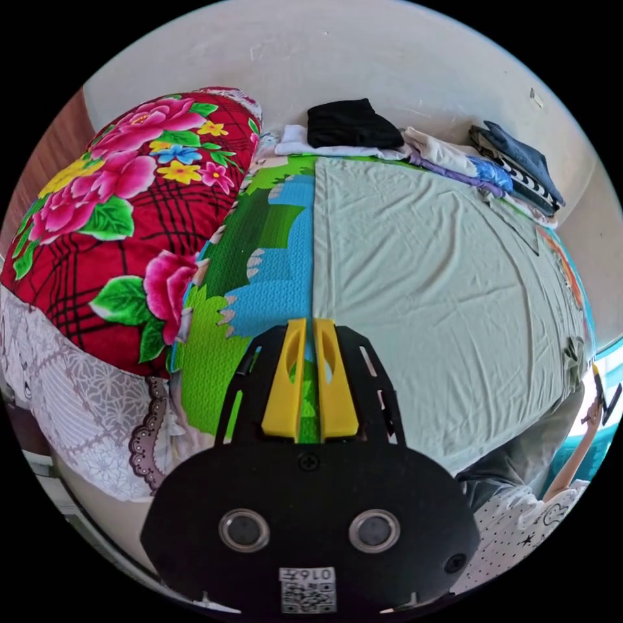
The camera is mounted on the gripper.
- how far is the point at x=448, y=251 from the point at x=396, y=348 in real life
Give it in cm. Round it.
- 23 centimetres
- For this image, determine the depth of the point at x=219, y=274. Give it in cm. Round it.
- 25 centimetres
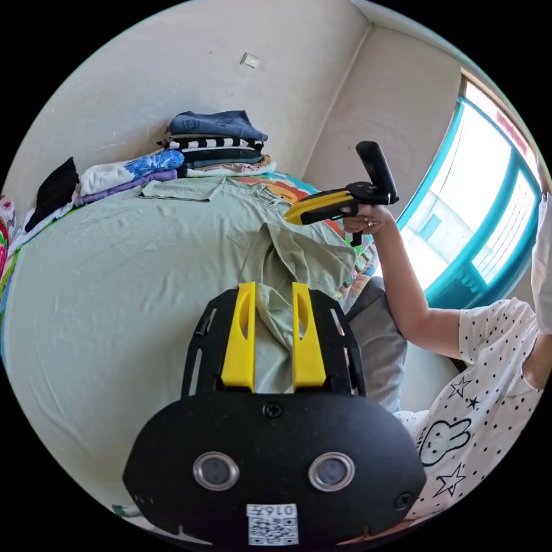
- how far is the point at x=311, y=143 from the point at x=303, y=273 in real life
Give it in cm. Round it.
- 175 centimetres
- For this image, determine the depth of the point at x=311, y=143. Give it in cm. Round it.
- 137 centimetres
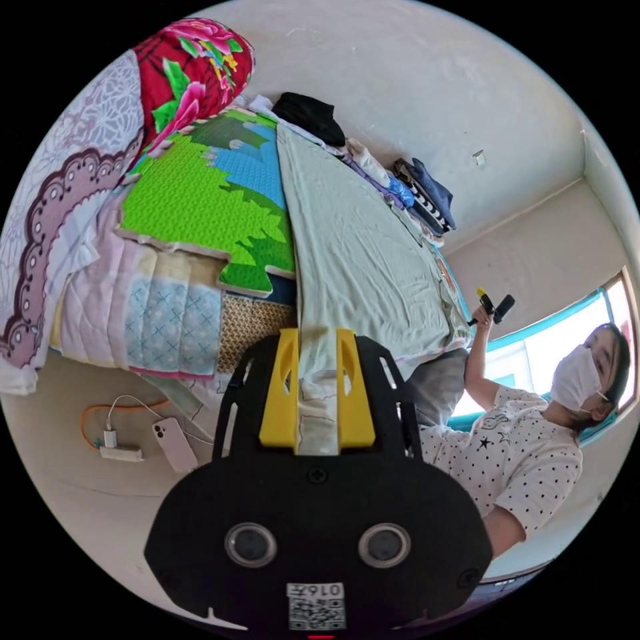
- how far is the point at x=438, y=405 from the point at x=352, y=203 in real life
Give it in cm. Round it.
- 83 centimetres
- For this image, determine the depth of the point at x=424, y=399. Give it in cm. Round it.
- 70 centimetres
